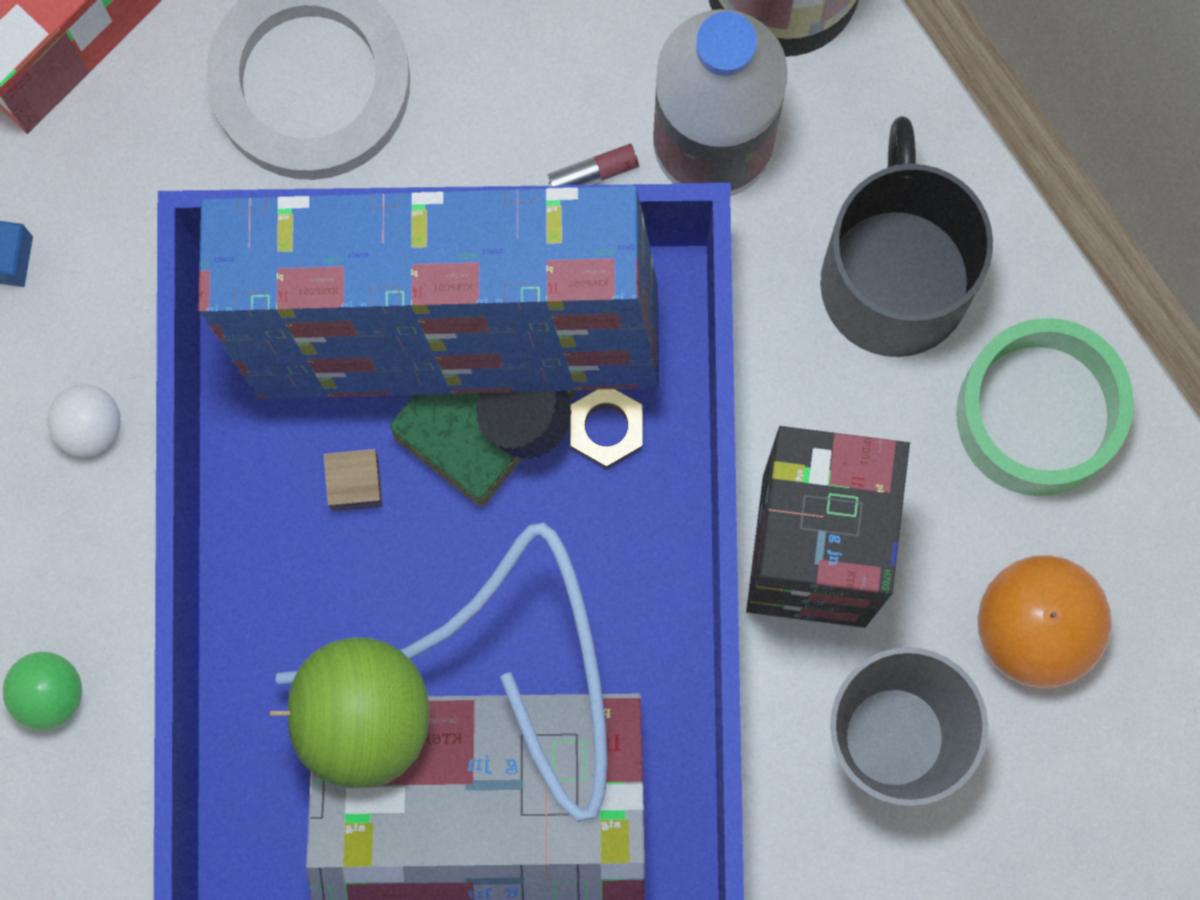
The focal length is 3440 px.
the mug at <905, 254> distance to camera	1.92m.
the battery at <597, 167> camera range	1.91m.
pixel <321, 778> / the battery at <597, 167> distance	0.38m.
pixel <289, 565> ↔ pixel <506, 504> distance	0.12m.
